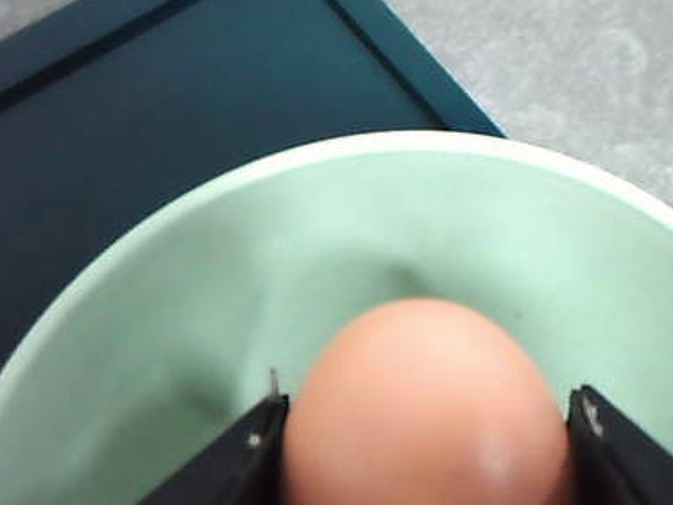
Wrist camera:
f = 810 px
**Question:** Estimate how far the point at [528, 95] lies from the point at [398, 156] in the physical scene.
**Answer:** 9.0 cm.

**Question:** Tell me how far into the scene the point at [72, 67] sits, measured from the camera.
**Answer:** 20.5 cm.

**Question:** distance from camera to the point at [398, 156]?
**Answer:** 13.6 cm.

**Question:** How far is the point at [129, 484] from me, looking through this camera?
**Answer:** 14.7 cm.

**Question:** I'm wondering how far the point at [346, 256] is from the point at [317, 219].
**Answer:** 1.3 cm.

